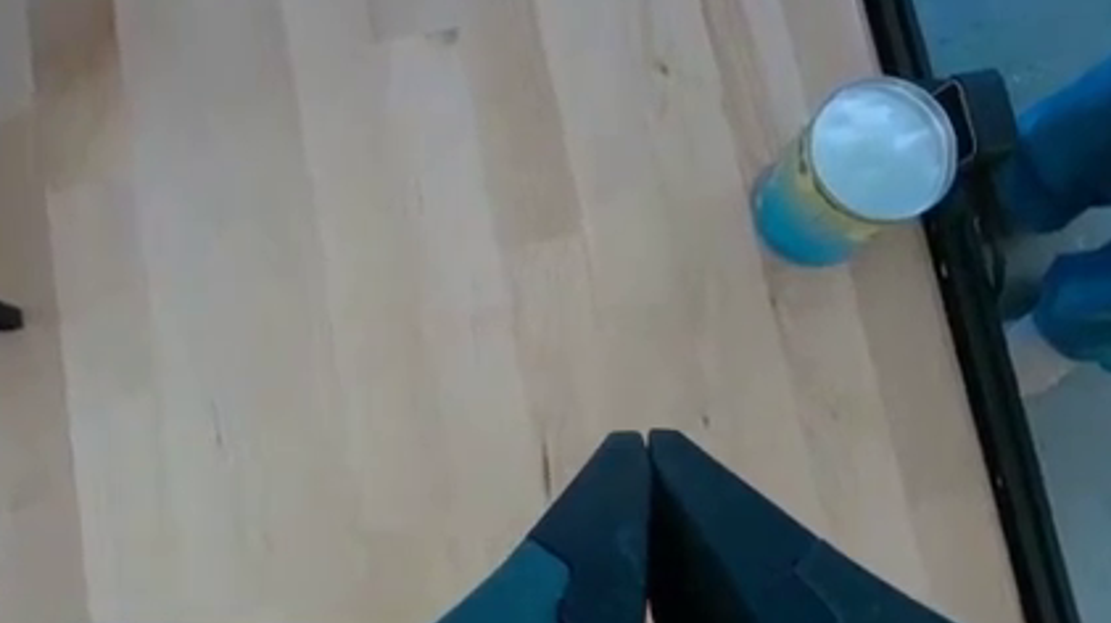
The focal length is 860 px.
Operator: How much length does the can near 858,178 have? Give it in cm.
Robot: Probably 11.0 cm.
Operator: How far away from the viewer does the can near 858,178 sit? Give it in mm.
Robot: I'd estimate 376 mm.
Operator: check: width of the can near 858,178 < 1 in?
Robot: no
